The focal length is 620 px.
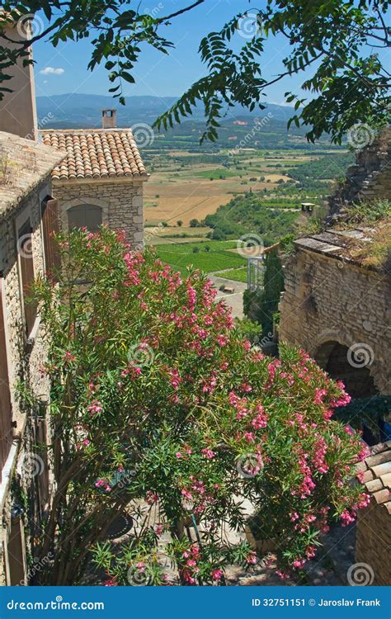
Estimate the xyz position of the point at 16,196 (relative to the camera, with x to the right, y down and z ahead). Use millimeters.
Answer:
(-1549, -984, 5340)

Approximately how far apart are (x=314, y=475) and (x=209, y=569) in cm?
123

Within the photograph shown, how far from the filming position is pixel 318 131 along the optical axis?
5.76 metres

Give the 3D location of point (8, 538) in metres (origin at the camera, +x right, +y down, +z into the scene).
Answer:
(-1.71, 2.09, 5.63)

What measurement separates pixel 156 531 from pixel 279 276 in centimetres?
1910

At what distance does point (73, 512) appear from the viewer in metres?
6.73

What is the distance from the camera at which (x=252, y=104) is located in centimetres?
548

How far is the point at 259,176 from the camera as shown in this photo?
144 ft

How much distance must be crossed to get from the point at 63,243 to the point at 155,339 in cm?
216

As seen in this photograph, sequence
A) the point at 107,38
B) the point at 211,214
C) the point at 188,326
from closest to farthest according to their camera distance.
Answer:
the point at 107,38 → the point at 188,326 → the point at 211,214

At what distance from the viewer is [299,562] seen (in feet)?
17.4

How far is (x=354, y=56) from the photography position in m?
5.95

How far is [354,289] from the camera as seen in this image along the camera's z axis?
1011 centimetres

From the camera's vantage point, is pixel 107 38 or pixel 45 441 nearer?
pixel 107 38

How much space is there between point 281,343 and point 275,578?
129 inches

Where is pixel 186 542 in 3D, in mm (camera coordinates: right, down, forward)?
(-81, 1999, 5281)

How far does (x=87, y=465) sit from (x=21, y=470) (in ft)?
2.21

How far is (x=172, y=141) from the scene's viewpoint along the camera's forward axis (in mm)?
44219

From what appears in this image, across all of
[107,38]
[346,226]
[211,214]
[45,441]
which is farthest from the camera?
[211,214]

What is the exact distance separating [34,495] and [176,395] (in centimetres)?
288

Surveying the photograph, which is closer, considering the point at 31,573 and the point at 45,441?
the point at 31,573

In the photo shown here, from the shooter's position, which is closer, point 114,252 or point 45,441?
point 114,252

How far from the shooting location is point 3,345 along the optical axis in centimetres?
529
